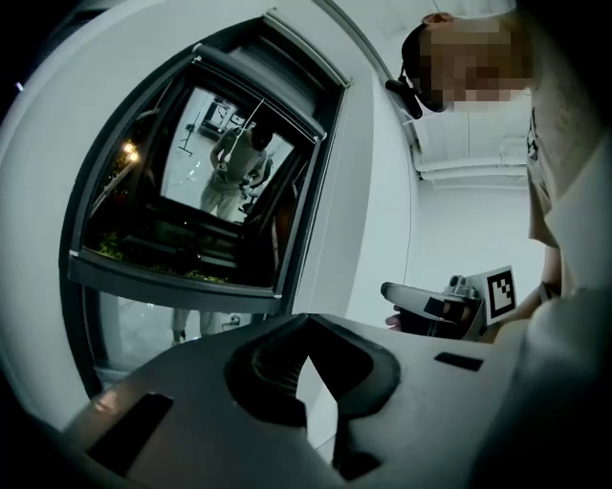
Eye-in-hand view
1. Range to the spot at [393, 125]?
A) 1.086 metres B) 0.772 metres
B) 0.772 metres
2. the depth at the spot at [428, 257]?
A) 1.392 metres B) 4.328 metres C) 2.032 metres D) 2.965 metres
A) 1.392 metres
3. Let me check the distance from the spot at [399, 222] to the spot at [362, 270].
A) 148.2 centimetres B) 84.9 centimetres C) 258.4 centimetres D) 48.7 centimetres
D) 48.7 centimetres
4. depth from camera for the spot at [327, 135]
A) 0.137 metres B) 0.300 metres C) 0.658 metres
C) 0.658 metres
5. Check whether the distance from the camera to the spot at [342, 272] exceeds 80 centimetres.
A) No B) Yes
A) No
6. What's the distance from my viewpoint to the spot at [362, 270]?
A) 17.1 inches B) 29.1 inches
A) 17.1 inches
